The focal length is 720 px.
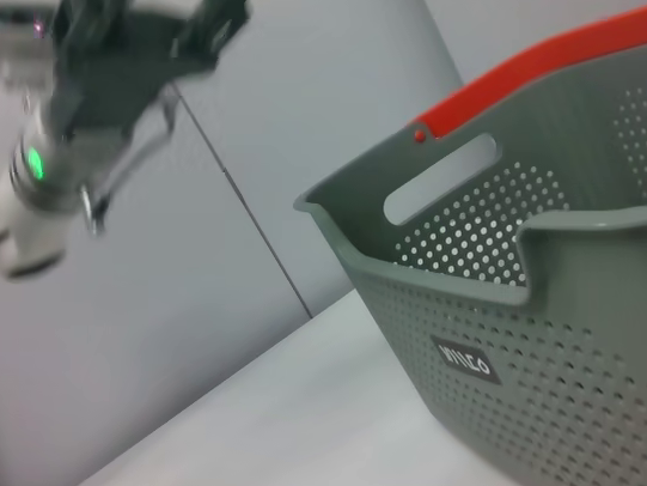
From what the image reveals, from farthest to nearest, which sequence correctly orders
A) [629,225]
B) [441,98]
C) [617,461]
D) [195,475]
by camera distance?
[441,98] > [195,475] > [617,461] > [629,225]

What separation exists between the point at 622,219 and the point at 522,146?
0.367m

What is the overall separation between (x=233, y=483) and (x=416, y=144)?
0.325 meters

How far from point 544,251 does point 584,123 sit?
0.336m

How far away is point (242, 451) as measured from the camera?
66.8 cm

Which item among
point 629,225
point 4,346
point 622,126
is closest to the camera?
point 629,225

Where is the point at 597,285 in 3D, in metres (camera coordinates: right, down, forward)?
(0.095, 0.015, 0.255)

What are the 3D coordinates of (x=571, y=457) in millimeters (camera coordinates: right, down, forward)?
(117, 102, 351)

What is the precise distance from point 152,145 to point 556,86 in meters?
0.465

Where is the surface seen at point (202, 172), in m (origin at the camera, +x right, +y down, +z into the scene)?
(-0.144, -0.083, 0.857)

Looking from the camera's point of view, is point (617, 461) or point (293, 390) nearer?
point (617, 461)

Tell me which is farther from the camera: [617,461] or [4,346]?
[4,346]

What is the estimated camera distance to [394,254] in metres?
0.558

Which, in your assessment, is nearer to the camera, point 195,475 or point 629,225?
point 629,225

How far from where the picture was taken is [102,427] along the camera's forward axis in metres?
0.833

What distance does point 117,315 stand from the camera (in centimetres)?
83.1

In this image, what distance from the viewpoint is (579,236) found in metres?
0.243

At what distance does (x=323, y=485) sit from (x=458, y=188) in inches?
9.85

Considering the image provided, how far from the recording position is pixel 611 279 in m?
0.247

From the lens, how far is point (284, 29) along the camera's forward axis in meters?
0.875

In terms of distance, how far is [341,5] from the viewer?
0.897 meters

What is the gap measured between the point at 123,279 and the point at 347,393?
12.47 inches

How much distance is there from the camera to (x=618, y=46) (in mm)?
513
